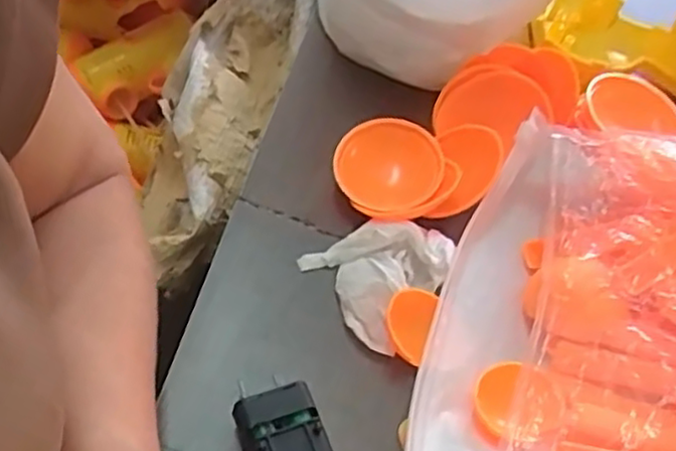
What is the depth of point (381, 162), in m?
0.36
